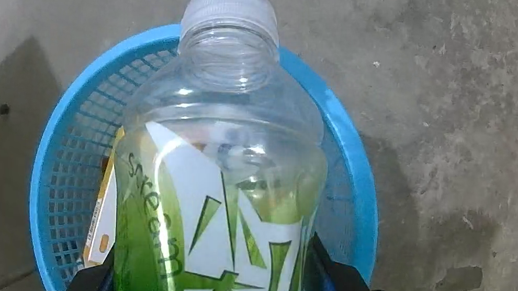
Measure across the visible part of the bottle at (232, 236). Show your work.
True span ≈ 5.8 cm
Edges: (116, 235), (308, 238)
Apparent span = √((308 - 116)² + (238 - 235)²) = 192 px
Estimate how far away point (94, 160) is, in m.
0.262
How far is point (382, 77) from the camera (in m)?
0.327
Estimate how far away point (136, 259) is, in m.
0.083
